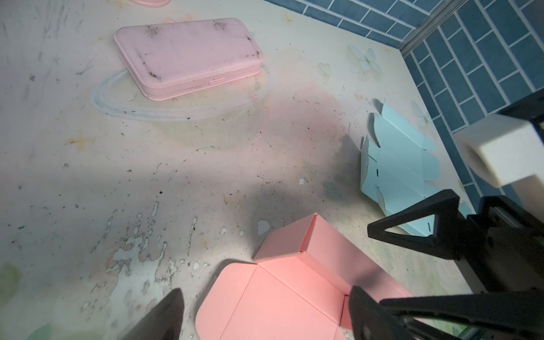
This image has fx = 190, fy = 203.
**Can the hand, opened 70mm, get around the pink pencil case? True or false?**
False

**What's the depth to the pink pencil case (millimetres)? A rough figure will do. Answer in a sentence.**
From the look of it, the pink pencil case is 261mm from the camera.

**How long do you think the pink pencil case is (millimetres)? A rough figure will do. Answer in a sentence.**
In real life, the pink pencil case is about 203mm long.

